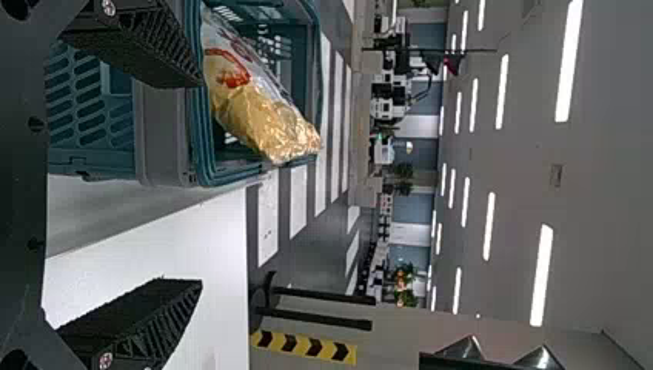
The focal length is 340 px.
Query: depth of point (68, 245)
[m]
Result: around 0.26 m
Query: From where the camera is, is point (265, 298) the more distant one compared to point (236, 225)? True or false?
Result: true
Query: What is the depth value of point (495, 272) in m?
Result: around 5.54 m
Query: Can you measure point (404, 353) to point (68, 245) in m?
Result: around 2.49 m
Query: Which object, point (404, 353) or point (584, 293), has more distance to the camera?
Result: point (584, 293)
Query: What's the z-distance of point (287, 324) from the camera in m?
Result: around 2.59 m
